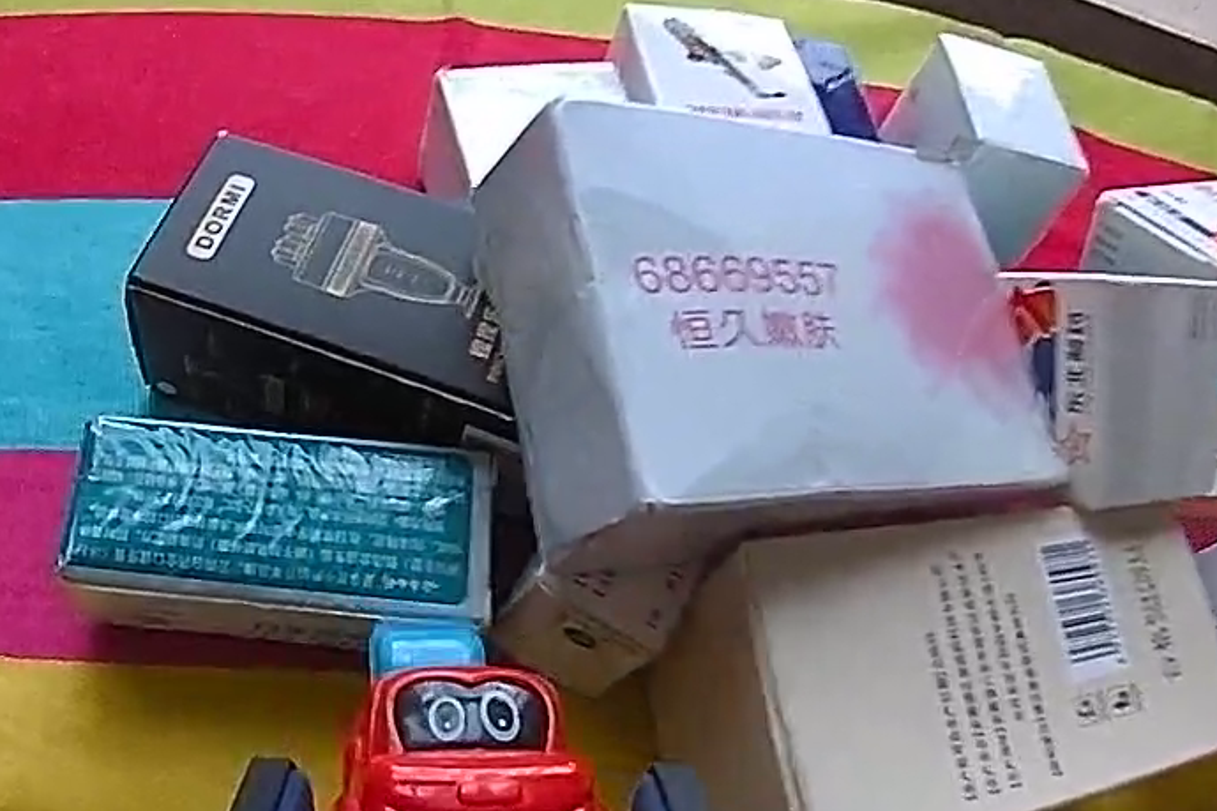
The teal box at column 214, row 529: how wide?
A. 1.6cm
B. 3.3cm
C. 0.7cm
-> B. 3.3cm
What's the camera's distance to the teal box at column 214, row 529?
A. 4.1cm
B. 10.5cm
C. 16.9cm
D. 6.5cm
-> C. 16.9cm
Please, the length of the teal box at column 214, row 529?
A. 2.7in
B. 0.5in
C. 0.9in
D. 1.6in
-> A. 2.7in
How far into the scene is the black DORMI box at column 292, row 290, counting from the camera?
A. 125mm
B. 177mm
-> B. 177mm
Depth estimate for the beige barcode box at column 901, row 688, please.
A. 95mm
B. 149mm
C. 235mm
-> B. 149mm
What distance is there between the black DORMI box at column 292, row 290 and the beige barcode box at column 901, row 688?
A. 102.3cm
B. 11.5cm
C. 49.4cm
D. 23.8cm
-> B. 11.5cm
